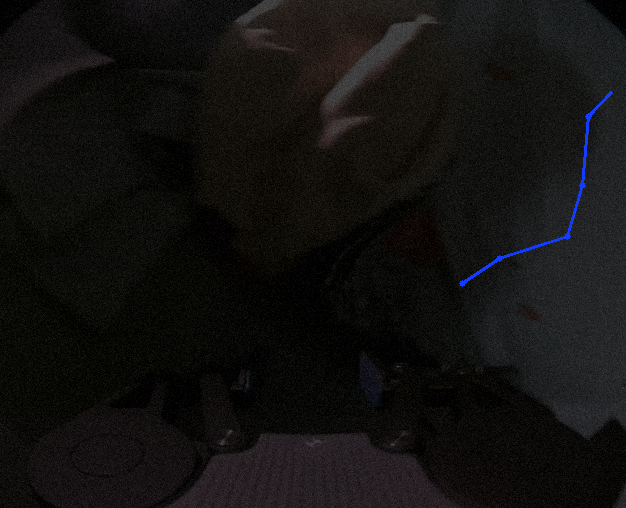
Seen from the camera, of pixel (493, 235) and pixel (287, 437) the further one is pixel (493, 235).
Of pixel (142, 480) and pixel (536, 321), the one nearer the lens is pixel (142, 480).
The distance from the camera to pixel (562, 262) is 44 cm.
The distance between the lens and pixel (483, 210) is 48 cm.
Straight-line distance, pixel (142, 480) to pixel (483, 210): 59 cm.
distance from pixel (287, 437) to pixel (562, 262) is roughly 64 cm
